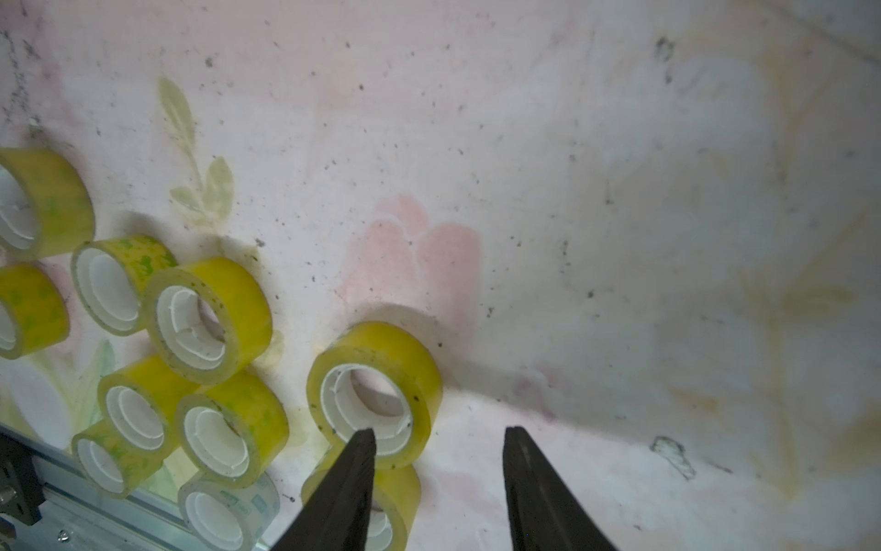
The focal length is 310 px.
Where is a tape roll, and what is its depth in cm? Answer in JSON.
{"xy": [377, 351], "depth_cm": 10.6}
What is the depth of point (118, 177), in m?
0.136
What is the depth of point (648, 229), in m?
0.087
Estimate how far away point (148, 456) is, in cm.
15.7
